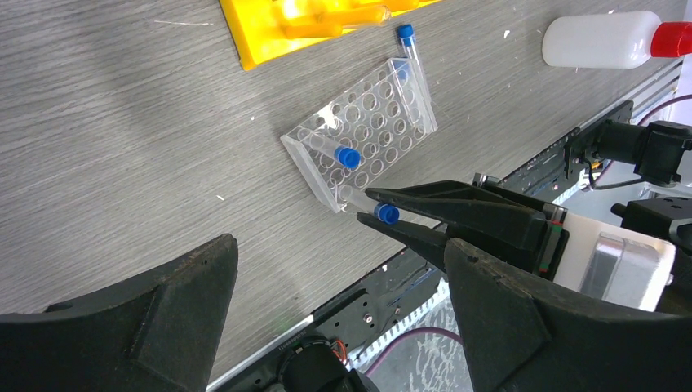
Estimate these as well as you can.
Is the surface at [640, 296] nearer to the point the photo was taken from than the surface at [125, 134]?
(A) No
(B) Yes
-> (B)
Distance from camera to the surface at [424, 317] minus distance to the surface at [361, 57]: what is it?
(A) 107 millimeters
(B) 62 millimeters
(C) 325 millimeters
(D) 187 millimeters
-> (D)
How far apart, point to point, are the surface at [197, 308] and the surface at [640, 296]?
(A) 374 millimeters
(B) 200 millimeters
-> (B)
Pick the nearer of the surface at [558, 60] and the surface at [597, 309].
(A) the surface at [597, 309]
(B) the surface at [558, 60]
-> (A)
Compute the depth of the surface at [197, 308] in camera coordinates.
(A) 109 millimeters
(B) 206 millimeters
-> (A)
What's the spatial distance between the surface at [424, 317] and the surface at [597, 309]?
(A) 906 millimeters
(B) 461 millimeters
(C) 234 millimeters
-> (B)
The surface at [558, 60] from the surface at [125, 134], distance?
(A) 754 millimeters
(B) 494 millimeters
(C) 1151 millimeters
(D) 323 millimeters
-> (B)
